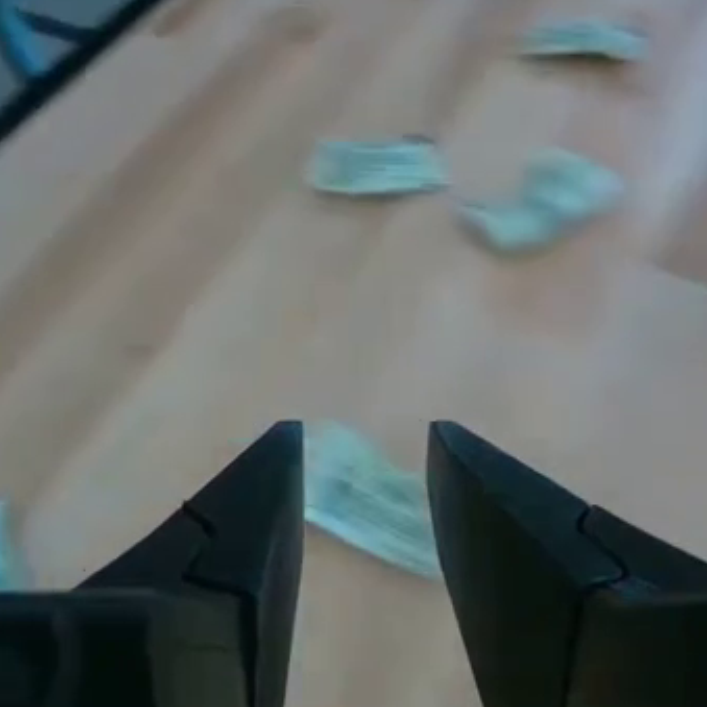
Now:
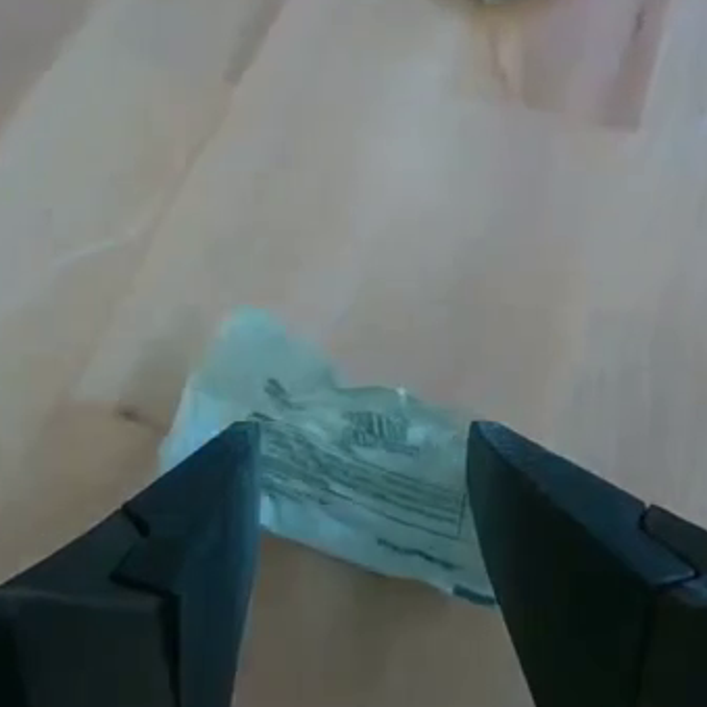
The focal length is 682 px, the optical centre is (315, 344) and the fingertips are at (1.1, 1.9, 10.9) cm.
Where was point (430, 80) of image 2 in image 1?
[459, 295]
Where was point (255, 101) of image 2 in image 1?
[353, 289]
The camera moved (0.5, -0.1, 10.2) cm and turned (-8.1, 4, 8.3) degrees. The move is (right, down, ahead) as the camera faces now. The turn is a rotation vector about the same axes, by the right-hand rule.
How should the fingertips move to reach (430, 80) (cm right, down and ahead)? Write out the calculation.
Match in image 1: (459, 295)
Lens distortion: small
Corrected for the turn = (459, 295) rotated by (8.1, -4, -8.3) degrees = (397, 181)
Disparity in y = 181 − 80 = 101 px
Pixels from centre = 181 − 344 = -163 px
Depth = (focal length × move down − pixels from centre × move ahead) ÷ disparity = (682 × (-0.1) − (-163) × 10.2) ÷ 101 = (-68.2 − (-1662.6)) ÷ 101 = 1594.4 ÷ 101 = 15.8 cm
Right of the camera = (x − centre x) × depth ÷ focal length = (430 − 315) × 15.8 ÷ 682 = 2.7 cm
Down from the camera = (y − centre y) × depth ÷ focal length = (80 − 344) × 15.8 ÷ 682 = -6.1 cm
Offset = (right, down, depth) − fingertips = (2.7, -6.1, 15.8) − (1.1, 1.9, 10.9) = (1.6, -8.0, 4.9) cm
Would closing now pinch that exact spot? no
